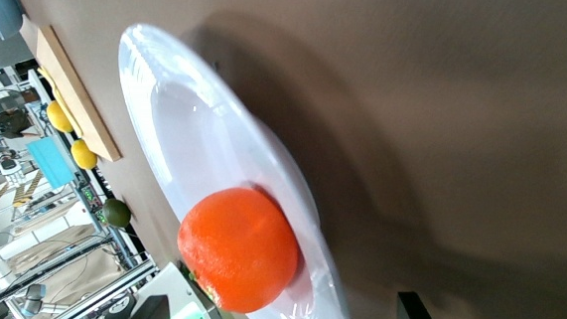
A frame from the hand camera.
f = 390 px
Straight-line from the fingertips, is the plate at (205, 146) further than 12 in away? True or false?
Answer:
False
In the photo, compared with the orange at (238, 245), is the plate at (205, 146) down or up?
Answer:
Up
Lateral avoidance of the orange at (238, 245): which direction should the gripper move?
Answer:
Right
